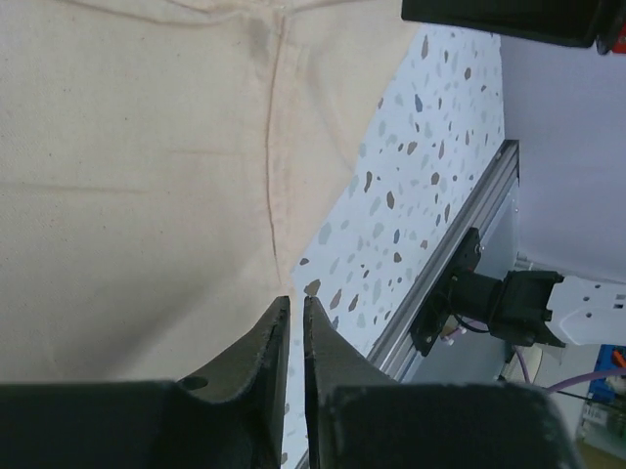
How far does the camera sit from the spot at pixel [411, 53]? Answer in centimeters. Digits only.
35.5
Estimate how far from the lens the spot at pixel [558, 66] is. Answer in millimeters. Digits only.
518
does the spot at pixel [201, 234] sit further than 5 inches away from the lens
Yes.
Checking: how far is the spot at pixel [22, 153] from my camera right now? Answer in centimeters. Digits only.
12.4
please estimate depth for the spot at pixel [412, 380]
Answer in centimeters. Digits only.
51.8
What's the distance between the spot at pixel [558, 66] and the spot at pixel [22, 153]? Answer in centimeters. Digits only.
61.7
